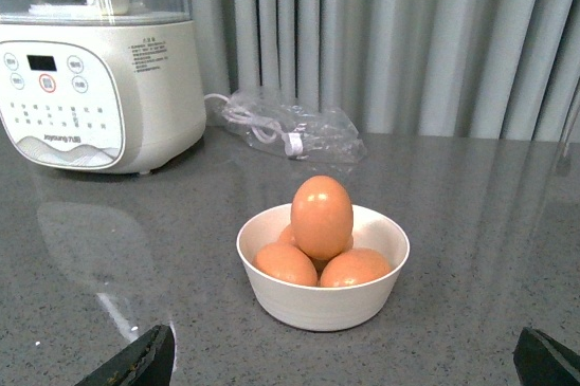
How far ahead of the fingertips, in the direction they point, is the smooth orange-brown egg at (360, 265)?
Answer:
Approximately 15.1 cm.
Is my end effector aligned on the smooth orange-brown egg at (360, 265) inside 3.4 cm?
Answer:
No.
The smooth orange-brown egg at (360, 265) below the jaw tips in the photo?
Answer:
No.
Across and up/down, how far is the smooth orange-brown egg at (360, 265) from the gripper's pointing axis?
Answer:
Right 2.8 cm; down 7.7 cm.
